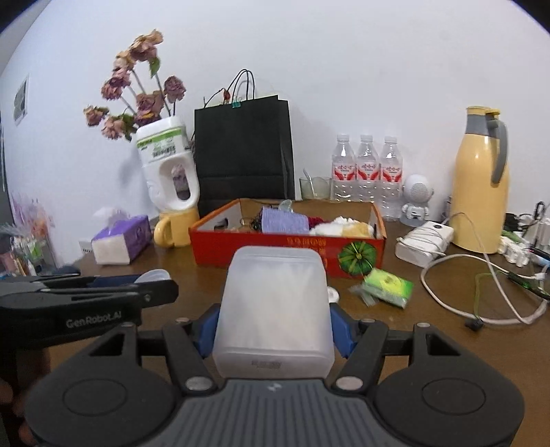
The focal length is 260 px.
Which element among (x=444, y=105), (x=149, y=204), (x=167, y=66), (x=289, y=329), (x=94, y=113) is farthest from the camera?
(x=149, y=204)

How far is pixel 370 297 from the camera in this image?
1.064 feet

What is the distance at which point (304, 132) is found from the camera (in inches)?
25.42

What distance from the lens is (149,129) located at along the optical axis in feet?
1.480

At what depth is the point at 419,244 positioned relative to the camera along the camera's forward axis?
1.323 ft

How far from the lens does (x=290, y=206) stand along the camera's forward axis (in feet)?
1.808

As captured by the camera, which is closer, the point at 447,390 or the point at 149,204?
the point at 447,390

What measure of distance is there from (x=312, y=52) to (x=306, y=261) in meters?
0.673

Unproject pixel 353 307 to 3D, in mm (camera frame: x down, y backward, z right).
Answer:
(78, -314, 101)

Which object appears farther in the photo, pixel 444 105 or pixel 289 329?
pixel 444 105

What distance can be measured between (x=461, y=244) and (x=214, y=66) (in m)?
0.816

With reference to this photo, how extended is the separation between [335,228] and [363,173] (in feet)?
0.777

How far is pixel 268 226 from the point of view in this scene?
0.489 metres

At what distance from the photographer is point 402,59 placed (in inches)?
18.69

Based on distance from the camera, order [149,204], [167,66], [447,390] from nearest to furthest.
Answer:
[447,390], [167,66], [149,204]

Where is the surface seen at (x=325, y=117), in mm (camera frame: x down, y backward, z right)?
(-348, -612, 133)

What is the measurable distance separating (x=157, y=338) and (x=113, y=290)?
51mm

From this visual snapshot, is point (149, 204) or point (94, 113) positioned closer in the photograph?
point (94, 113)

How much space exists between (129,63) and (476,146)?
2.831 ft

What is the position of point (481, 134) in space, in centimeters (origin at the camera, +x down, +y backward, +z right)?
(-23.0, -35.3, 41.5)

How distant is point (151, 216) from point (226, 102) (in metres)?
0.549

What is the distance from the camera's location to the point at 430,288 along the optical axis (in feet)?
1.093

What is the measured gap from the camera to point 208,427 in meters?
0.041
